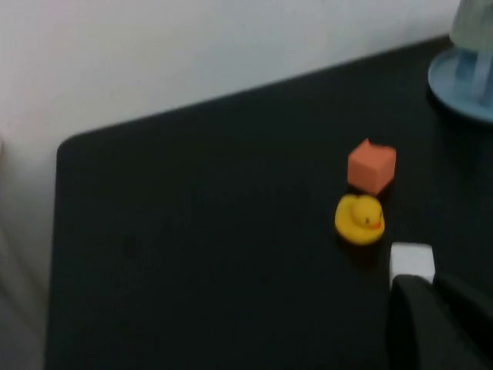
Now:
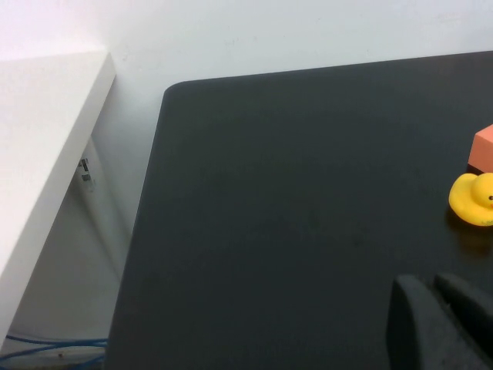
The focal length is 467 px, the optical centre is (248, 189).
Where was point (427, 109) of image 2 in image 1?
[309, 132]
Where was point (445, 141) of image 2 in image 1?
[327, 163]
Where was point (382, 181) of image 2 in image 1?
[278, 213]
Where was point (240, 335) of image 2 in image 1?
out of view
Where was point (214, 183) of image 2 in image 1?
[123, 244]
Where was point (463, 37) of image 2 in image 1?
[330, 55]
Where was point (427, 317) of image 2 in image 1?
on the gripper
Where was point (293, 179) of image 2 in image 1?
[199, 227]
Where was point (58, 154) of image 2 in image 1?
out of view
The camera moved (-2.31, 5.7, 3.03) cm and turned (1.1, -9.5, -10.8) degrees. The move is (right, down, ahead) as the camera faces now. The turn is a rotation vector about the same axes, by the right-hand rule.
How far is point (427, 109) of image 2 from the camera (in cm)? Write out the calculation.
In image 1: (309, 132)
Lens distortion: small
Without the rotation = (309, 132) rotated by (-1.1, 9.5, 10.8) degrees = (399, 159)
Parallax in y = 159 − 109 = 50 px
Pixels from centre = 159 − 189 = -30 px
Depth = (focal length × move down − pixels from centre × move ahead) ÷ parallax = (467 × 5.7 − (-30) × 3.03) ÷ 50 = (2661.9 − (-90.9)) ÷ 50 = 2752.8 ÷ 50 = 55.1 cm
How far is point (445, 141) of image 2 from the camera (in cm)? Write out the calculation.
In image 1: (327, 163)
Lens distortion: small
Without the rotation = (327, 163) rotated by (-1.1, 9.5, 10.8) degrees = (412, 194)
Parallax in y = 194 − 141 = 53 px
Pixels from centre = 194 − 189 = 5 px
Depth = (focal length × move down − pixels from centre × move ahead) ÷ parallax = (467 × 5.7 − 5 × 3.03) ÷ 53 = (2661.9 − 15.15) ÷ 53 = 2646.75 ÷ 53 = 49.9 cm
